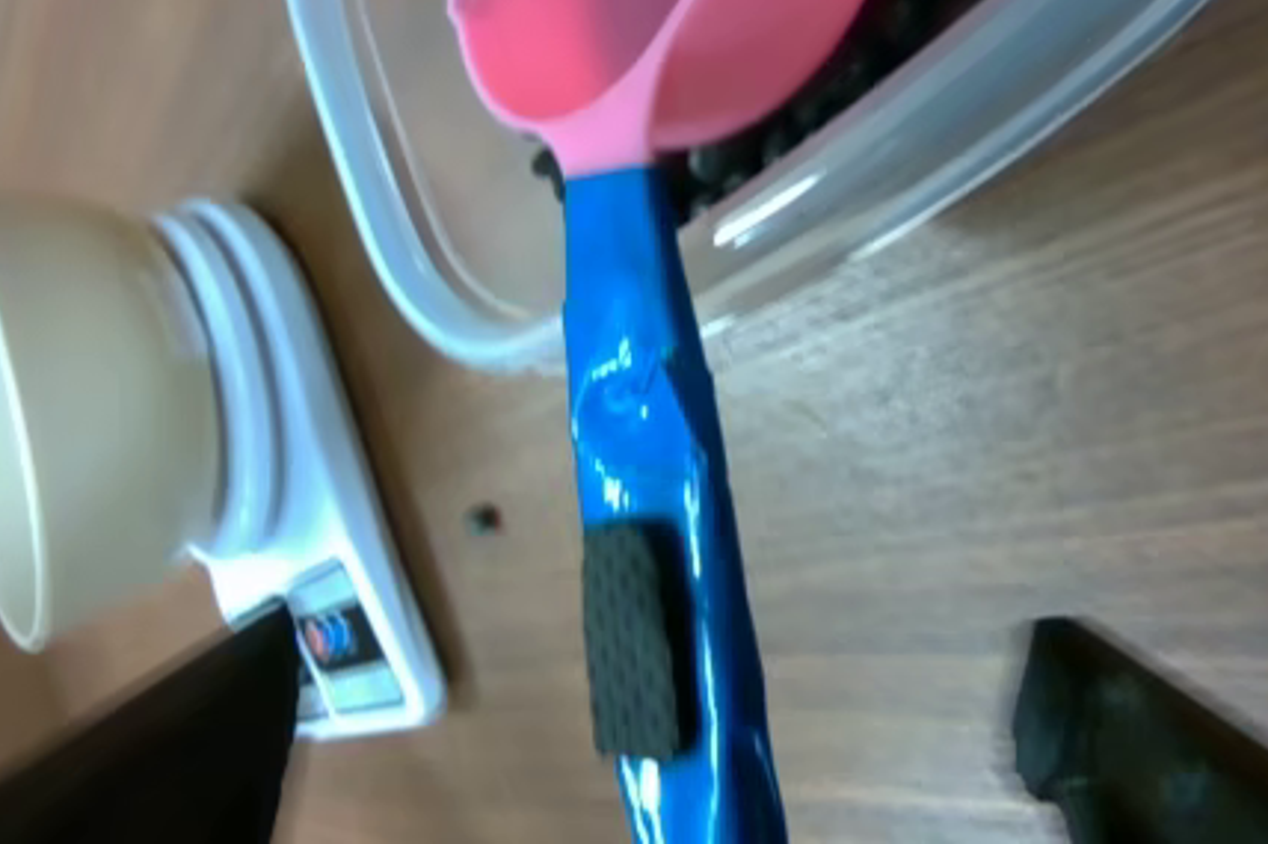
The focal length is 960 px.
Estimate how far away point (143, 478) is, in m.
0.31
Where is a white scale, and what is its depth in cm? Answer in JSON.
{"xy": [300, 549], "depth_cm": 35.0}
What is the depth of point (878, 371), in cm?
18.7
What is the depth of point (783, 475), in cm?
20.9
